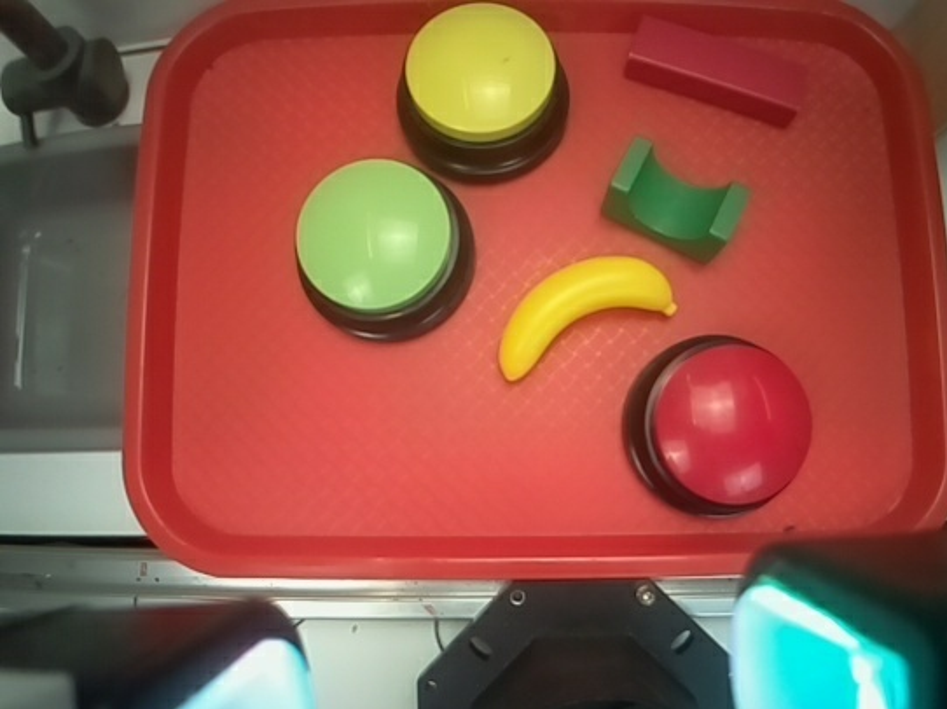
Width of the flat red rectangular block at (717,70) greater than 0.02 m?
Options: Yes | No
Yes
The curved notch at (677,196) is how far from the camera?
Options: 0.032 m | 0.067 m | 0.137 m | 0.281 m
0.281 m
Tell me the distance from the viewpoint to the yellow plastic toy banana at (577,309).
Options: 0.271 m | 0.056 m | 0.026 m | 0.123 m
0.271 m
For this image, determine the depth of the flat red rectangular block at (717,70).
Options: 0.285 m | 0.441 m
0.285 m
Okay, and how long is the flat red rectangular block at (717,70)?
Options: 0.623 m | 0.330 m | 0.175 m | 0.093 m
0.093 m
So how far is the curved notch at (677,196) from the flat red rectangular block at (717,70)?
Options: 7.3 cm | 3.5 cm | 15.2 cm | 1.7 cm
7.3 cm
